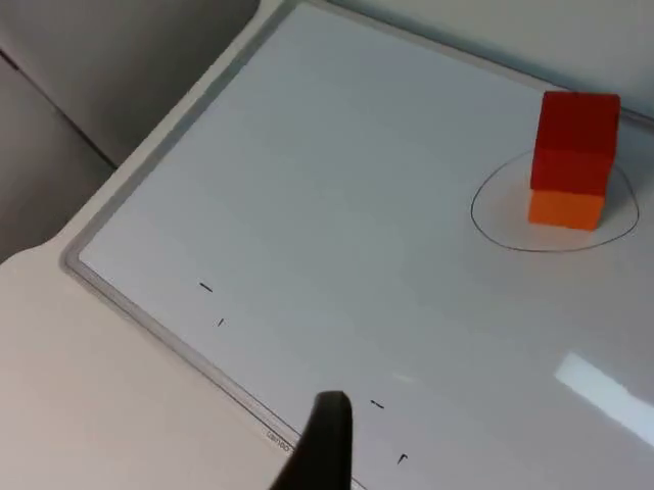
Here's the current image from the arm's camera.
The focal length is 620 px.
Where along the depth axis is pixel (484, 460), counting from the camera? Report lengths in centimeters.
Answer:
~43.4 cm
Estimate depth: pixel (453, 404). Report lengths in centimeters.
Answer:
~45.5 cm
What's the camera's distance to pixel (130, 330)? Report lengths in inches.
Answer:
~21.9 in
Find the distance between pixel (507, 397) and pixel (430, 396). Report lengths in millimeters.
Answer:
~54 mm
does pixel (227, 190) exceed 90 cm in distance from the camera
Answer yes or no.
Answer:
no
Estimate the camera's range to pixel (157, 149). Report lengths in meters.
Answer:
~0.636 m
